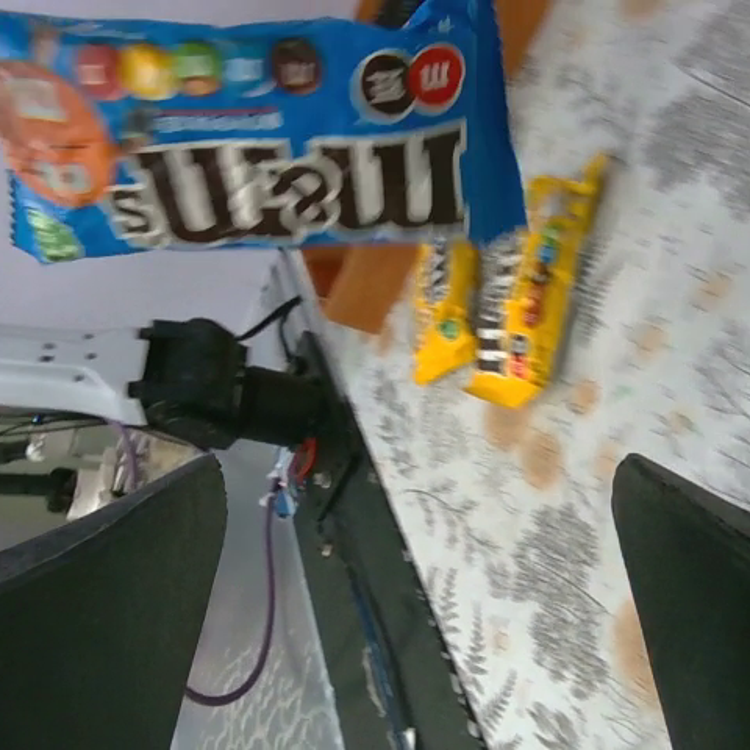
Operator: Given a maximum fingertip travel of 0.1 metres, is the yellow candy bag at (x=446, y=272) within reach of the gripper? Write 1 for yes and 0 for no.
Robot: 0
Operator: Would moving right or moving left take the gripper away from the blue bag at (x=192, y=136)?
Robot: right
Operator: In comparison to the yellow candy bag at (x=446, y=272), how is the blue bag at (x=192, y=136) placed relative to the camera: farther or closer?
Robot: closer
